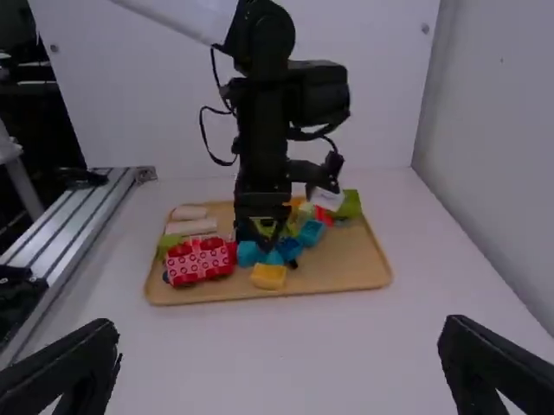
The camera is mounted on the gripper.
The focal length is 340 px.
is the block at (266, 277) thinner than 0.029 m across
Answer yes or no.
no
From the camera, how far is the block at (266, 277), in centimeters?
49.9 cm, roughly.
